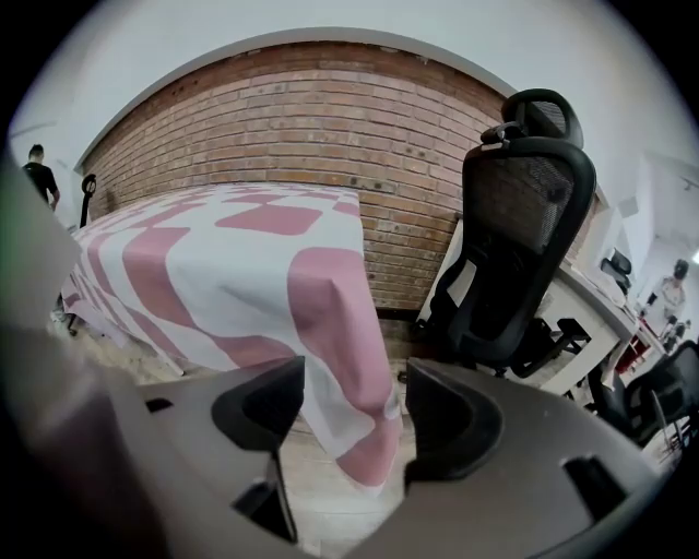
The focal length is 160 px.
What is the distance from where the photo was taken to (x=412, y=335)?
3.402ft

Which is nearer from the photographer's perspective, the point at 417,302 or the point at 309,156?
the point at 309,156

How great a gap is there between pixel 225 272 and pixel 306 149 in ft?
2.573

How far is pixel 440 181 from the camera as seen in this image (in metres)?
0.659

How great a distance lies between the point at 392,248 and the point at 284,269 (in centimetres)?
82.6

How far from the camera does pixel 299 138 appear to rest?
22.62 inches

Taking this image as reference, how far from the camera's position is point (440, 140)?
558mm

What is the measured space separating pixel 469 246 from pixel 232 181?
109.2 centimetres

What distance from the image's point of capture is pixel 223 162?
60.0 centimetres

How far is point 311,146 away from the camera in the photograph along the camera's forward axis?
23.53 inches

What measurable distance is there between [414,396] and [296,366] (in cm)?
6.9

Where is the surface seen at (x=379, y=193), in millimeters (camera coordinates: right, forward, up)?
(125, 706, 397)

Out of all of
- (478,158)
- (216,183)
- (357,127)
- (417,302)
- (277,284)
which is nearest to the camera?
(277,284)

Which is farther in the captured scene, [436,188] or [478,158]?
[436,188]

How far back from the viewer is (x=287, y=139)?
573mm

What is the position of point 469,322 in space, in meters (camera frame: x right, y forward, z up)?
(0.399, 0.488, -0.147)

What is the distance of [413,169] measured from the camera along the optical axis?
64.1cm
